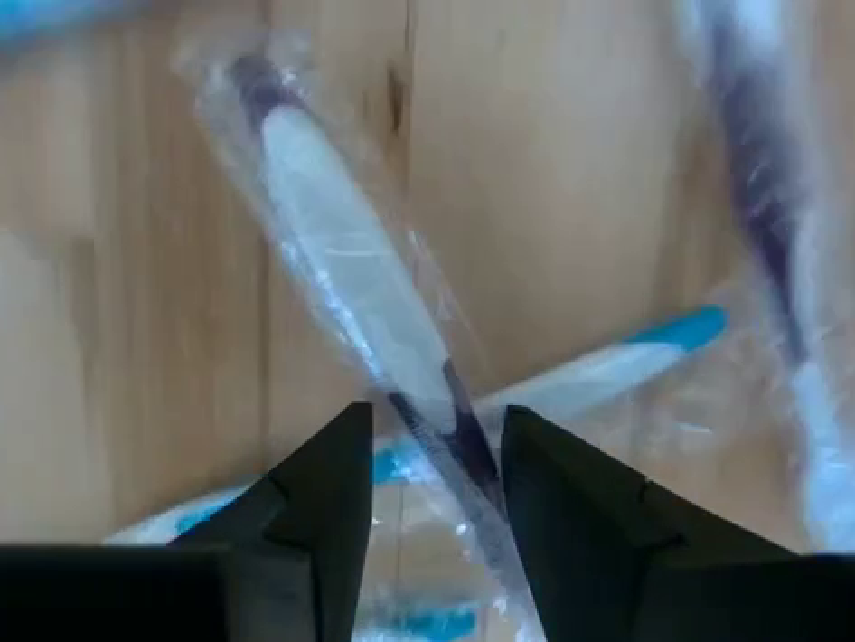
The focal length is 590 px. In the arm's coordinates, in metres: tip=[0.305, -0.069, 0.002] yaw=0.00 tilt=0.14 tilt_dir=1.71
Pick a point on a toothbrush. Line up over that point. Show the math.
Toothbrush: at (836, 487)
Spot straight below the gripper: (435, 410)
Gap right in the image ~ 0.086 m
Gap up in the image ~ -0.018 m
Image right, in the arm's axes = (cos(yaw), sin(yaw)) = (cos(0.00), sin(0.00)) = (1.000, 0.000)
Image up, in the arm's axes = (-sin(yaw), cos(yaw)) = (0.000, 1.000)
Move = gap right * image right + gap up * image up = 0.086 * (1.000, 0.000) + (-0.018) * (0.000, 1.000) = (0.086, -0.018) m
Goal = tip + move = (0.305, -0.069) + (0.086, -0.018) = (0.391, -0.087) m
Length of the move = sqrt(0.086**2 + (-0.018)**2) = 0.088 m
Lined up before moving (within 0.02 m)? 0.088 >= 0.02, so no
